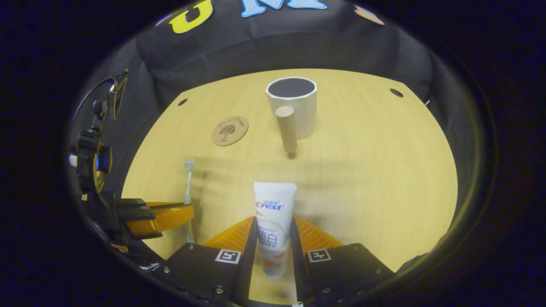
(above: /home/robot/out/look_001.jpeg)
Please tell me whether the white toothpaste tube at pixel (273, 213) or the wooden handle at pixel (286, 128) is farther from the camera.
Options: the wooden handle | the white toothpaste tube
the wooden handle

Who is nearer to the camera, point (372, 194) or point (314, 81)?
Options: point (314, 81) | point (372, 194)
point (372, 194)

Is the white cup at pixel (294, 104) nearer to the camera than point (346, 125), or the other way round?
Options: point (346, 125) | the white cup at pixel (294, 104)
the white cup at pixel (294, 104)

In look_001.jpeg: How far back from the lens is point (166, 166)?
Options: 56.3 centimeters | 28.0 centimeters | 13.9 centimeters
28.0 centimeters

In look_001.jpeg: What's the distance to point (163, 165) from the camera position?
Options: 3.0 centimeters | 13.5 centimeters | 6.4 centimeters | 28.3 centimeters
28.3 centimeters

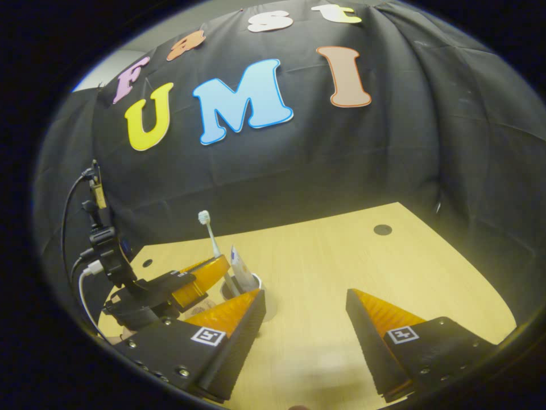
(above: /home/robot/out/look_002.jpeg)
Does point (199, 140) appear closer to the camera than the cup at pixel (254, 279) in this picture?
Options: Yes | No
No

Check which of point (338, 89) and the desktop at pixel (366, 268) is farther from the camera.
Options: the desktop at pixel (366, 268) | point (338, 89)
point (338, 89)

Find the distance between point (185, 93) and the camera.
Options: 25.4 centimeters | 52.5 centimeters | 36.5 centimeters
52.5 centimeters

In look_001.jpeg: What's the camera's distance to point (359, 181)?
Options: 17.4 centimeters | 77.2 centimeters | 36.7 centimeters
17.4 centimeters

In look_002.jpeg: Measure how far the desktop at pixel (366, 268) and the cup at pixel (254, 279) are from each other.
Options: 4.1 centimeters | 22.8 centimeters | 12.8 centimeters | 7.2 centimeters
22.8 centimeters

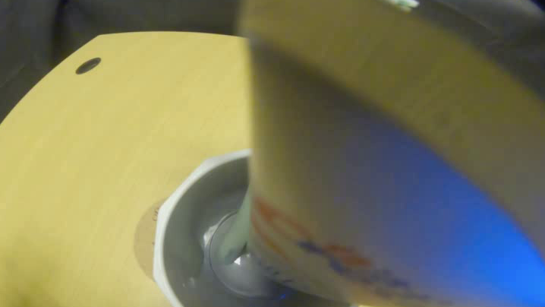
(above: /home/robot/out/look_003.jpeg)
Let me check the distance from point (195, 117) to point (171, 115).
3.0 centimeters

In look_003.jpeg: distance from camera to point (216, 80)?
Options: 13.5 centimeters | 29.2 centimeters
29.2 centimeters

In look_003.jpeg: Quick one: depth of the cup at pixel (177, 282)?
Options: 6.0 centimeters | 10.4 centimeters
6.0 centimeters

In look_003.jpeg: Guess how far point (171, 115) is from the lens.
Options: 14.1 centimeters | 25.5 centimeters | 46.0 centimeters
25.5 centimeters

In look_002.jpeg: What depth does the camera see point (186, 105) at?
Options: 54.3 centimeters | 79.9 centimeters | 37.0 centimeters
54.3 centimeters

